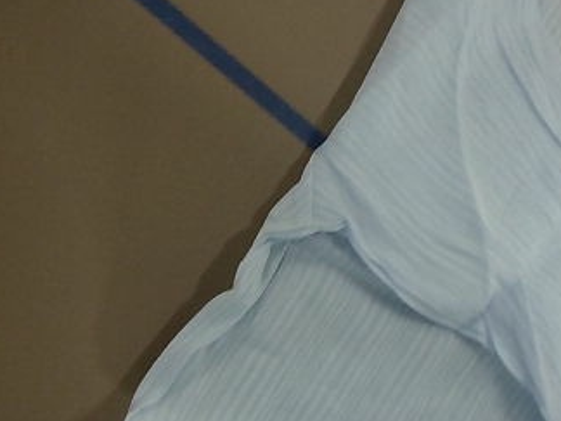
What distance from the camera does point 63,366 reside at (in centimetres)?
35.5

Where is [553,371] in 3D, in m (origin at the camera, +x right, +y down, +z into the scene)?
(0.147, 0.087, 0.424)

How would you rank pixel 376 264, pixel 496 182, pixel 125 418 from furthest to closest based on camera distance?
pixel 496 182, pixel 376 264, pixel 125 418

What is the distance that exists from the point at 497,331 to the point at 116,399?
193 millimetres

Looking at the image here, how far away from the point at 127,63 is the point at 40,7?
0.042m

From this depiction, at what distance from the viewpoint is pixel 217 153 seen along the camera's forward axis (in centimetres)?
38.0

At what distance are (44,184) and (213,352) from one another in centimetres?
10.4

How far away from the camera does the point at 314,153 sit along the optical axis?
0.394 m

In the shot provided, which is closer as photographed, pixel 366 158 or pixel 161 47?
pixel 161 47

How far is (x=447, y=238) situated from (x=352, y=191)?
0.191ft

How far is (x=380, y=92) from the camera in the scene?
1.329ft

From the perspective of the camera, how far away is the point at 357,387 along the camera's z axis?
0.393 m

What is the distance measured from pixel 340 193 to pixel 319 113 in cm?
4.1

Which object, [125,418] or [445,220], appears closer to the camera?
[125,418]

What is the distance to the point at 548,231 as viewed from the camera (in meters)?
0.430

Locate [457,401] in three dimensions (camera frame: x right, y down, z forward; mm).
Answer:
(91, 99, 409)

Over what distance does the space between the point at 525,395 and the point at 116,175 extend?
239 millimetres

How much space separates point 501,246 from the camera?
41.9 centimetres

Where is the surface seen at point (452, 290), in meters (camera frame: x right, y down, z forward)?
(0.088, 0.041, 0.406)

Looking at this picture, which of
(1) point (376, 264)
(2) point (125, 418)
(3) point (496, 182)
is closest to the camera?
(2) point (125, 418)

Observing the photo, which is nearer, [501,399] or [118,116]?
[118,116]

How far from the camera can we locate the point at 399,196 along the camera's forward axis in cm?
40.6

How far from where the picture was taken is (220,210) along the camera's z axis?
1.244 feet
